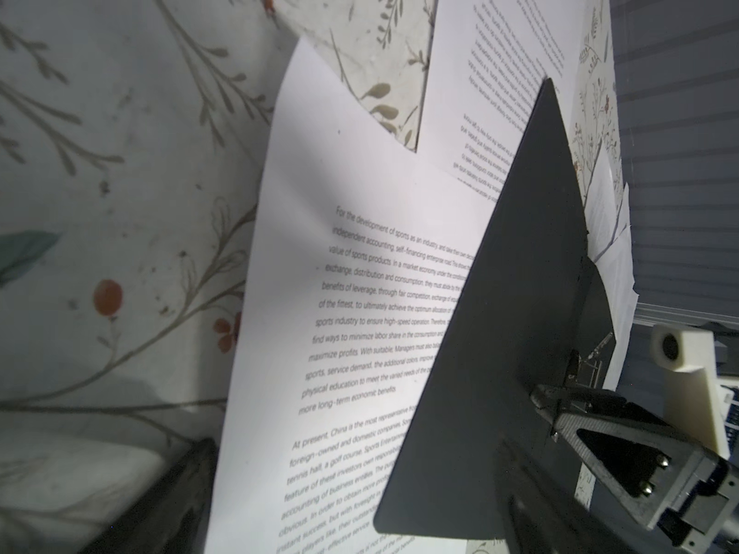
Please tell me the depth of the folder at [509, 335] as seen from the camera. Roughly is fine.
0.25 m
How far does the point at [305, 111] lie from the point of view of this shot? Roughly is fine.
0.10 m
What's the distance from my viewpoint to the point at [188, 20]? Roughly is fine.
0.08 m
how far is the point at [685, 352] from the point at [305, 111] in real life
Roughly is fine.
0.32 m
I want the one farther from the camera, the point at [61, 193] or the point at [685, 352].
the point at [685, 352]
Distance from camera to the point at [161, 159]: does it exceed 0.14 m? (yes/no)
no
distance the folder at [509, 335] and the point at [61, 193]
Roughly is fine.
0.26 m
